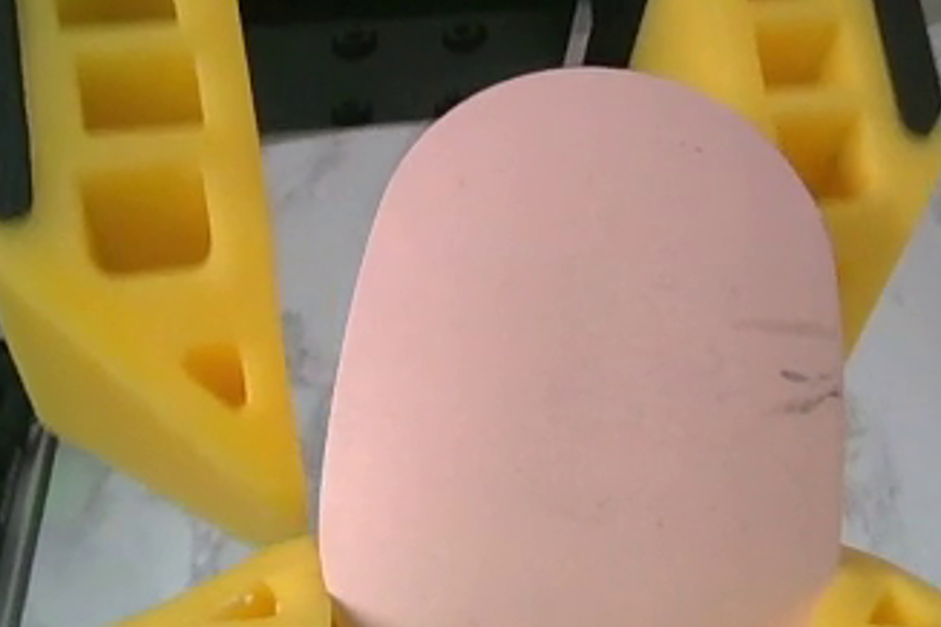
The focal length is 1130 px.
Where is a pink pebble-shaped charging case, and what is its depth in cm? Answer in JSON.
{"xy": [582, 490], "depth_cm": 8.3}
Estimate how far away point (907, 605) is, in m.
0.08
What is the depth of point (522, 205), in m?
0.09
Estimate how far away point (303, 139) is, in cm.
73.4
